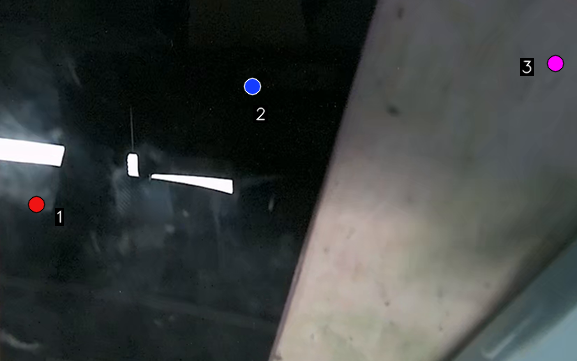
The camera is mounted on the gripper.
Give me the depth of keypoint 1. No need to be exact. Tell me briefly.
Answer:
The scene depth at keypoint 1 is 104 millimeters.
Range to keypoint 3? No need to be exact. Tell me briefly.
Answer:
Keypoint 3 lies at roughly 103 millimeters from the camera.
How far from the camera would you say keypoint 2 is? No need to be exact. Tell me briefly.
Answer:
Keypoint 2 appears at a camera distance of 96 millimeters.
